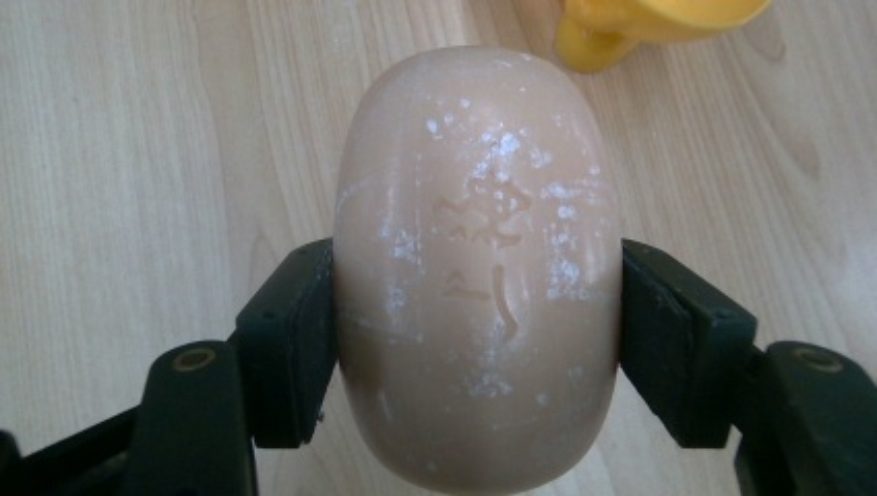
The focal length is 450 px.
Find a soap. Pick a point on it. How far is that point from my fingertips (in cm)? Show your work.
Where the fingertips would meet: at (473, 273), depth: about 11.2 cm
Soap: at (476, 265), depth: about 7.5 cm
Forward = object depth - fingertip depth = 7.5 - 11.2 = -3.7 cm
Right of the fingertips: about -0.2 cm
Down from the fingertips: about -0.4 cm
Distance = sqrt(forward^2 + right^2 + down^2) = sqrt((-3.7)^2 + (-0.2)^2 + (-0.4)^2) = 3.7 cm
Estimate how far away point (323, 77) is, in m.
0.182
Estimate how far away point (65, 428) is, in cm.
16.7
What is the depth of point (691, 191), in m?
0.179
